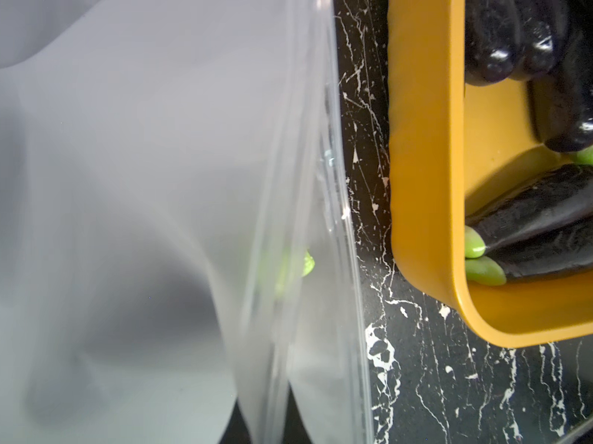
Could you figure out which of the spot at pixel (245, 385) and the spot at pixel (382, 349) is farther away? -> spot at pixel (382, 349)
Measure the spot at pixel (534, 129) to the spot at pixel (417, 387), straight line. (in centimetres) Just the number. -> 23.6
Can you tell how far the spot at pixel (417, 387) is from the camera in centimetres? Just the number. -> 23.8
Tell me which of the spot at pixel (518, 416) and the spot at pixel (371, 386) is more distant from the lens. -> spot at pixel (518, 416)
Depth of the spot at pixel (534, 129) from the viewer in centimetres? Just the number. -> 24.5
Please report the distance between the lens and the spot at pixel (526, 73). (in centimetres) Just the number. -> 20.6
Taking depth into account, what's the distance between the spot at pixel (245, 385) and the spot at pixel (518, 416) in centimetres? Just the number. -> 28.5
